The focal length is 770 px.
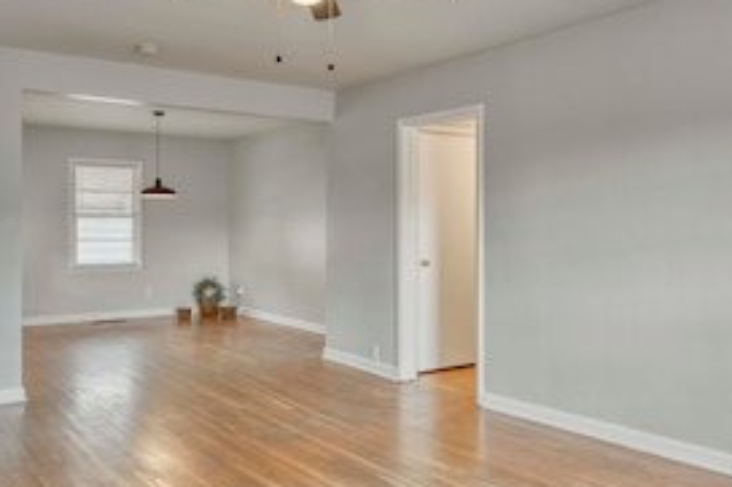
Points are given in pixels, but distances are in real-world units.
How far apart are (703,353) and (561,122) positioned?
66.2 inches

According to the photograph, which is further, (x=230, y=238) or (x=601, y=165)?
(x=230, y=238)

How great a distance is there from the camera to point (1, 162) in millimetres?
5457

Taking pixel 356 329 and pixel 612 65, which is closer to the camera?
pixel 612 65

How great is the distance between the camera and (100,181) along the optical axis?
10.0 m

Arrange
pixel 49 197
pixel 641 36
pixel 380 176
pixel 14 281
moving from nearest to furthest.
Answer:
pixel 641 36, pixel 14 281, pixel 380 176, pixel 49 197

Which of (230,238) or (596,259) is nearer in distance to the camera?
(596,259)

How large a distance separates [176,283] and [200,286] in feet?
1.53

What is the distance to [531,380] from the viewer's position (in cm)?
521

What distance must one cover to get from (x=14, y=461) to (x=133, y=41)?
9.17ft

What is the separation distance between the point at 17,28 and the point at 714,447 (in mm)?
4873

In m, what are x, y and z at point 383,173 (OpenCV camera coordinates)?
(0.15, -0.61, 6.55)

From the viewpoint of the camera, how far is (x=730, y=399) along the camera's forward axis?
13.4 ft

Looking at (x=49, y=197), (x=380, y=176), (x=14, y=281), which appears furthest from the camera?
(x=49, y=197)

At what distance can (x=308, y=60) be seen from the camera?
230 inches

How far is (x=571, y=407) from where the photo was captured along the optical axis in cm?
494

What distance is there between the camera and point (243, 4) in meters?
4.33

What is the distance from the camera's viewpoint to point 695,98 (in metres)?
4.19

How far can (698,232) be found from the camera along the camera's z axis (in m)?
4.21

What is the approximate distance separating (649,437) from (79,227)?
7731 millimetres

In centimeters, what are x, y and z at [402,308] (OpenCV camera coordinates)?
(30, 52, 640)

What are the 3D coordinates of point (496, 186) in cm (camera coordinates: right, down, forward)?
(93, -42, 546)
